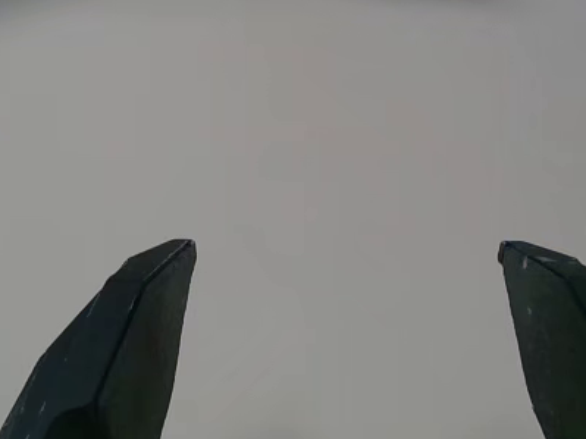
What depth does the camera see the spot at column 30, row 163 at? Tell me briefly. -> The spot at column 30, row 163 appears at a camera distance of 267 millimetres.
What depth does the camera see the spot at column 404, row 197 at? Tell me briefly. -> The spot at column 404, row 197 appears at a camera distance of 288 millimetres.
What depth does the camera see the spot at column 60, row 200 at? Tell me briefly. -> The spot at column 60, row 200 appears at a camera distance of 255 millimetres.
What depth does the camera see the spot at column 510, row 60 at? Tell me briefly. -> The spot at column 510, row 60 appears at a camera distance of 408 millimetres.
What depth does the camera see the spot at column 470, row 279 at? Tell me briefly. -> The spot at column 470, row 279 appears at a camera distance of 258 millimetres.
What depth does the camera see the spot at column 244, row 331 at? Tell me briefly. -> The spot at column 244, row 331 appears at a camera distance of 224 millimetres.
